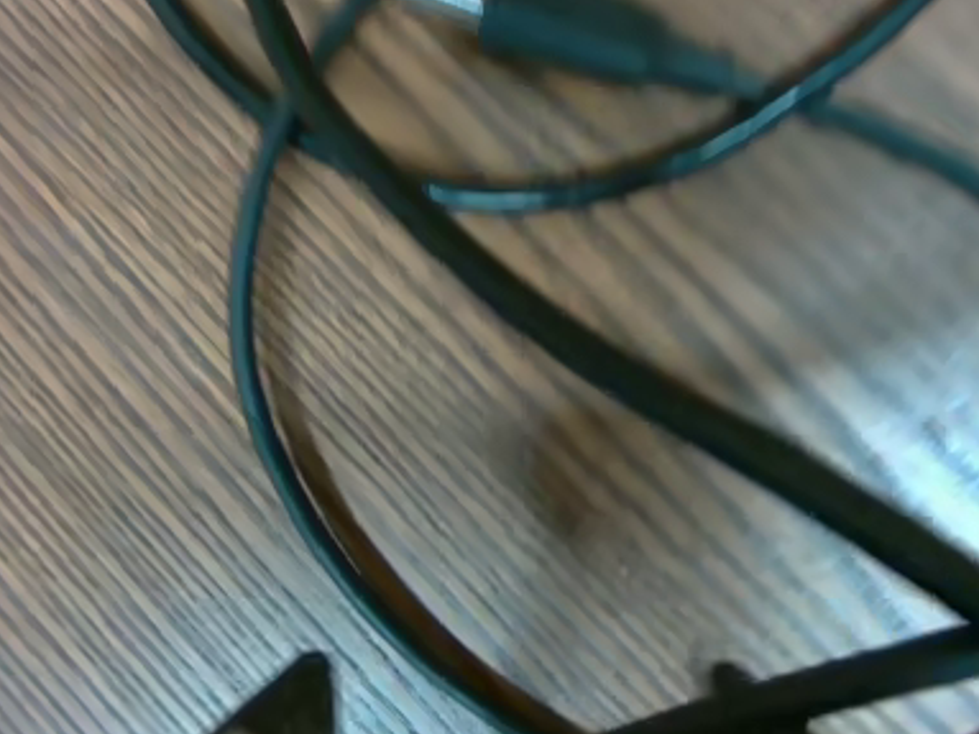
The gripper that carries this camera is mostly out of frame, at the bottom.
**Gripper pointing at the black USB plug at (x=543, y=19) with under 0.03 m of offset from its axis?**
no

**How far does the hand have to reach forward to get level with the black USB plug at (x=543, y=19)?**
6.4 cm

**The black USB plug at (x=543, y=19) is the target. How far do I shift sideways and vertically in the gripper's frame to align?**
right by 0.3 cm; up by 7.0 cm

